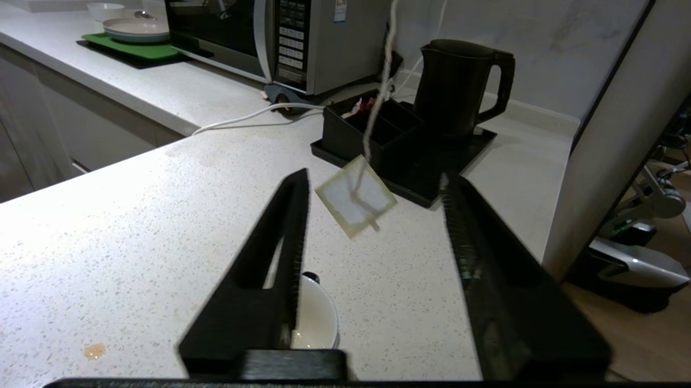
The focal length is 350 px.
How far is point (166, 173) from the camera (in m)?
0.539
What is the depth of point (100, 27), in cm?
118.2
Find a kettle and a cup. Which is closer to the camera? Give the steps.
Kettle: pixel (459, 61), depth ≈ 59.9 cm
Cup: pixel (315, 334), depth ≈ 24.4 cm
Depths: 24.4 < 59.9
Answer: cup
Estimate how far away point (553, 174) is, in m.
0.659
